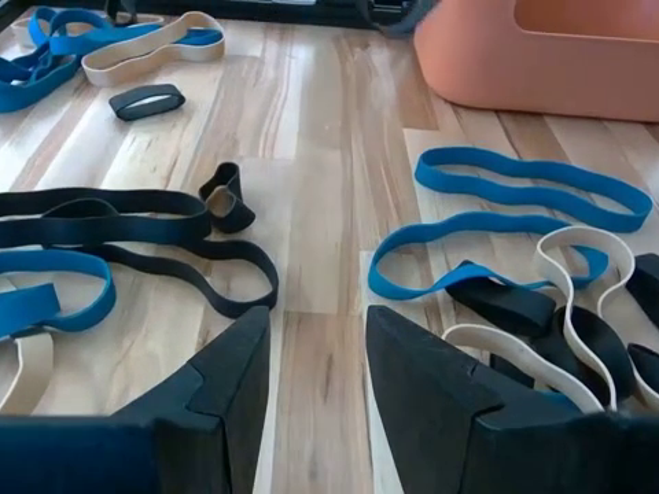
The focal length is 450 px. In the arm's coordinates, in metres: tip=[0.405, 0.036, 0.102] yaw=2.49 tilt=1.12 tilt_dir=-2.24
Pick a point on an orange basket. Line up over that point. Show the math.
Orange basket: pixel (607, 59)
Where the gripper would land: (301, 476)
Error right in the picture ≈ 0.245 m
Error up in the picture ≈ 0.285 m
Picture right, in the arm's axes = (cos(yaw), sin(yaw)) = (cos(2.49), sin(2.49)) = (-0.795, 0.606)
Picture up, in the arm's axes = (-sin(yaw), cos(yaw)) = (-0.606, -0.795)
Move = error right * picture right + error up * picture up = 0.245 * (-0.795, 0.606) + 0.285 * (-0.606, -0.795) = (-0.367, -0.078) m
Goal = tip + move = (0.405, 0.036) + (-0.367, -0.078) = (0.038, -0.042) m
Distance to move = sqrt((-0.367)^2 + (-0.078)^2) = 0.375 m
Already lined up (within 0.02 m)? 0.375 >= 0.02, so no
